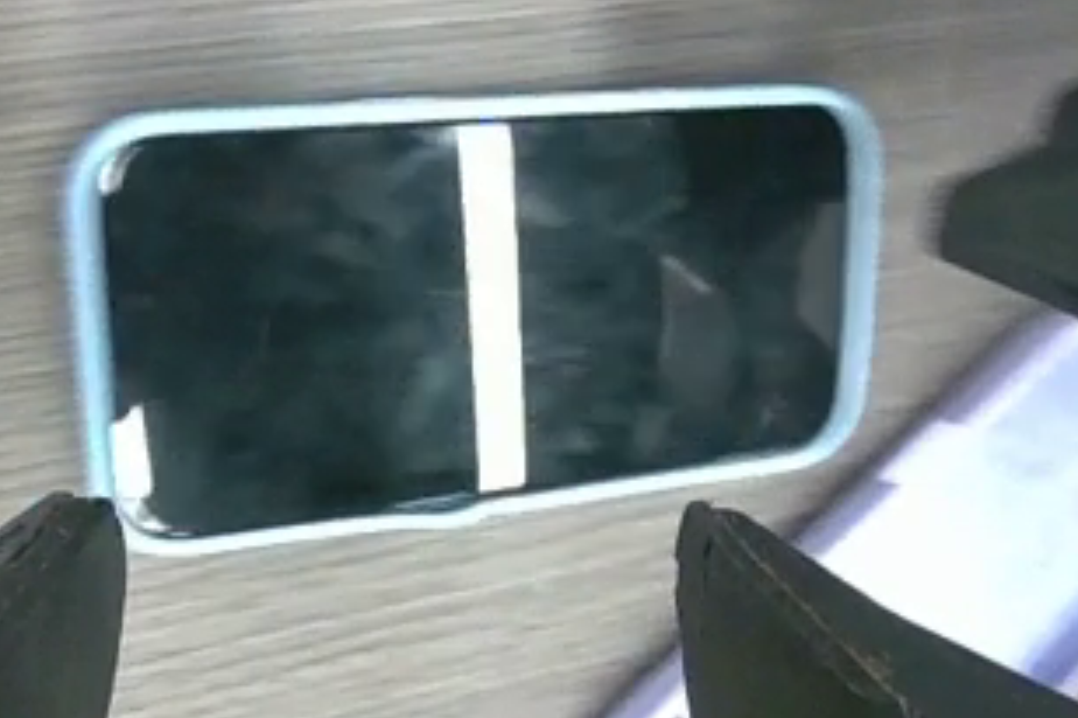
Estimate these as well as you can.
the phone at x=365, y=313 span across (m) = 0.075
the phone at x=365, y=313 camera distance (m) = 0.238
